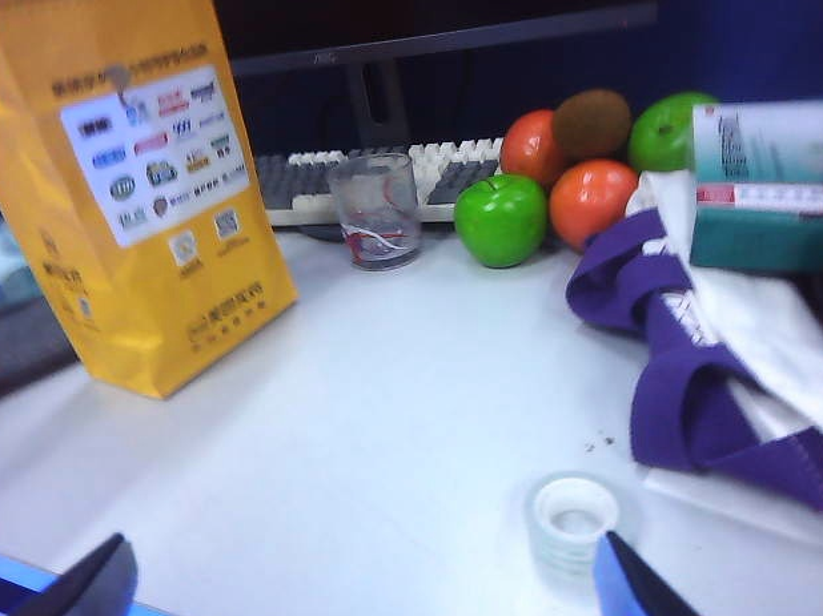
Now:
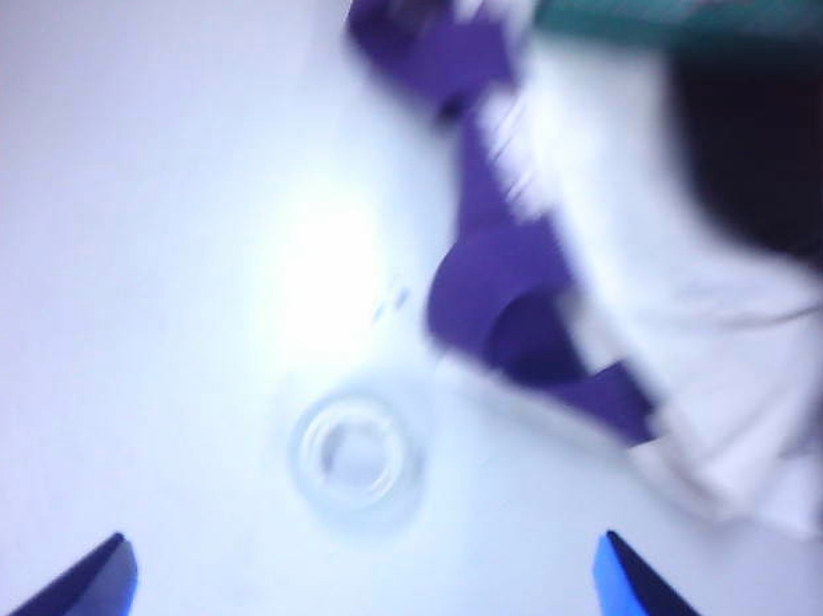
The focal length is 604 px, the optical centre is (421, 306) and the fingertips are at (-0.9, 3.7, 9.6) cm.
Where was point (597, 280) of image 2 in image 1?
[764, 374]
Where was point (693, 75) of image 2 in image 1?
[815, 285]
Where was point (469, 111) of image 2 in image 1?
[654, 303]
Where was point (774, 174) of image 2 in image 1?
out of view
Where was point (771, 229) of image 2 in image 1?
out of view
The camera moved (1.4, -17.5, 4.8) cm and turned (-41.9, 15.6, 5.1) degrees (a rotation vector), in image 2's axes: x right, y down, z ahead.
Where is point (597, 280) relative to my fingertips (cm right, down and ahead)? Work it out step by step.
Match in image 1: (764, 374)
Lens distortion: small
Corrected for the turn = (764, 374) rotated by (41.9, -15.6, -5.1) degrees = (599, -135)
Shift in y = -135 − 280 = -415 px
Pixels from centre = -135 − 306 = -441 px
Depth = (focal length × move down − pixels from centre × move ahead) / shift = (604 × (-17.5) − (-441) × 4.8) / (-415) = (-10570 − (-2116.8)) / (-415) = -8453.2 / (-415) = 20.4 cm
Right of the camera = (x − centre x) × depth / focal length = (597 − 421) × 20.4 / 604 = 5.9 cm
Down from the camera = (y − centre y) × depth / focal length = (280 − 306) × 20.4 / 604 = -0.9 cm
Offset = (right, down, depth) − fingertips = (5.9, -0.9, 20.4) − (-0.9, 3.7, 9.6) = (6.8, -4.6, 10.8) cm
Between the fingers? no
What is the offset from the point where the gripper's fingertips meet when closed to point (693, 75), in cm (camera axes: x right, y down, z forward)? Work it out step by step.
Match in image 1: (815, 285)
Lens distortion: small
Corrected for the turn = (815, 285) rotated by (41.9, -15.6, -5.1) degrees = (678, -268)
Shift in y = -268 − 75 = -343 px
Pixels from centre = -268 − 306 = -574 px
Depth = (focal length × move down − pixels from centre × move ahead) / shift = (604 × (-17.5) − (-574) × 4.8) / (-343) = (-10570 − (-2755.2)) / (-343) = -7814.8 / (-343) = 22.8 cm
Right of the camera = (x − centre x) × depth / focal length = (693 − 421) × 22.8 / 604 = 10.3 cm
Down from the camera = (y − centre y) × depth / focal length = (75 − 306) × 22.8 / 604 = -8.7 cm
Offset = (right, down, depth) − fingertips = (10.3, -8.7, 22.8) − (-0.9, 3.7, 9.6) = (11.2, -12.4, 13.2) cm
Between the fingers? no
